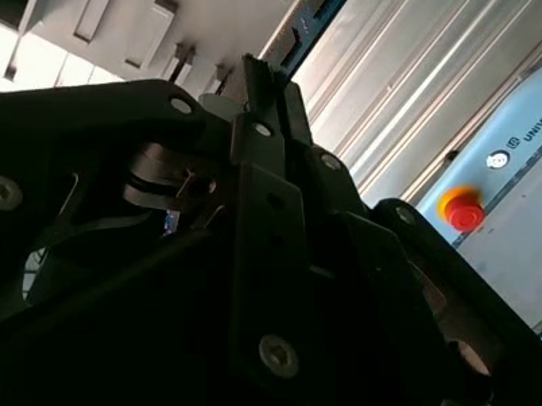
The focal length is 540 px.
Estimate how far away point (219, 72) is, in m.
0.421
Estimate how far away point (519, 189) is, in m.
0.441
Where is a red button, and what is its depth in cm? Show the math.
Location: (463, 212)
Opposite edges: (447, 222), (480, 205)
Size in pixels = √((480 - 447)² + (222 - 205)²) = 37 px
Physical size ≈ 2.8 cm
Depth = focal length · physical size / size in pixels = 540 · 2.8 / 37 = 40.9 cm
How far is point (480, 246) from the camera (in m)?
0.473
